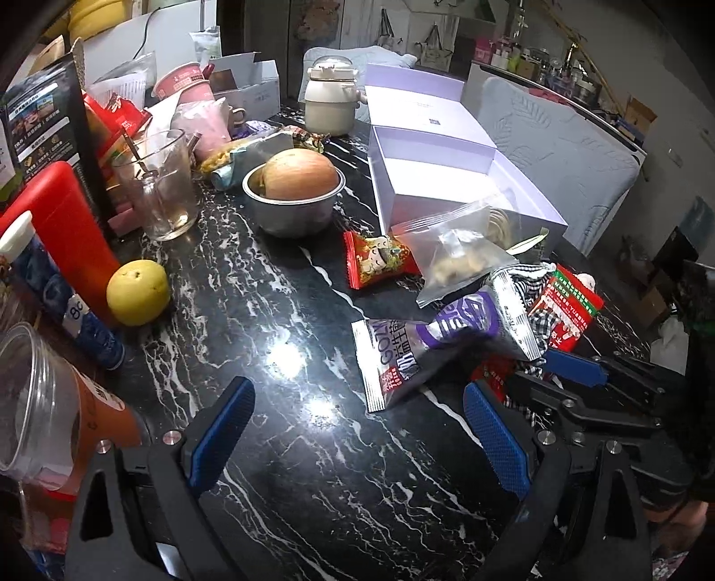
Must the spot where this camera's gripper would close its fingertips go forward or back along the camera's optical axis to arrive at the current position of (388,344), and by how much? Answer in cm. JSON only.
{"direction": "forward", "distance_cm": 4.7}

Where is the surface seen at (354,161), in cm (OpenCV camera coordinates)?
(-0.3, -22.1, 39.0)

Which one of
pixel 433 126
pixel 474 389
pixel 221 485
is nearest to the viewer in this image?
pixel 474 389

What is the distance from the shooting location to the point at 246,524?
11.5 cm

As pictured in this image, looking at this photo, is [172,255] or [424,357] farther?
[172,255]

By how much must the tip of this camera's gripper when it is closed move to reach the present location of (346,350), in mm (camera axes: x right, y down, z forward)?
(-7, 0, 66)

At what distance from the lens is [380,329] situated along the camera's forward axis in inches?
7.42

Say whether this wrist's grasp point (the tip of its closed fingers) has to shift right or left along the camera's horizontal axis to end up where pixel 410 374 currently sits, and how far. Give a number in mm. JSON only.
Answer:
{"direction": "right", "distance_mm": 33}

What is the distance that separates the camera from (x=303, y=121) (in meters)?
0.528

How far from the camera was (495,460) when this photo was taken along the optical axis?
0.076 metres

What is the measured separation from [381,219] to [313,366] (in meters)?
0.177

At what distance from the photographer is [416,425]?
16.6 cm

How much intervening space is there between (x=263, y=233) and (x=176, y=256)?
0.324 feet

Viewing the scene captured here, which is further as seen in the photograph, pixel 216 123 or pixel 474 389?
pixel 216 123

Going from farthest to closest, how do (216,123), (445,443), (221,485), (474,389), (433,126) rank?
(433,126)
(216,123)
(445,443)
(221,485)
(474,389)

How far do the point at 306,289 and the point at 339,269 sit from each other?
37 mm

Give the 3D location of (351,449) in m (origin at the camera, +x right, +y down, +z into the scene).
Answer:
(-0.003, 0.092, 0.154)

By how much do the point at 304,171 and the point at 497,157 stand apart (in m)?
0.357

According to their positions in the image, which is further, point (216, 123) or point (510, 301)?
point (216, 123)

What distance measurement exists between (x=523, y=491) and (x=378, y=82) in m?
0.660

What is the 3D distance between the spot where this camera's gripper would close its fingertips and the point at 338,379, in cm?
5.6

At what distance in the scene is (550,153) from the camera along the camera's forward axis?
461mm

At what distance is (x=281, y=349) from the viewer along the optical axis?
0.631 feet

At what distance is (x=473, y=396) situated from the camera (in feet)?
0.334

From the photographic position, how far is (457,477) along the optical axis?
14.4 centimetres

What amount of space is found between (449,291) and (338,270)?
99 millimetres

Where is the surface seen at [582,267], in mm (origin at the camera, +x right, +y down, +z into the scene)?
(327, -50, 296)
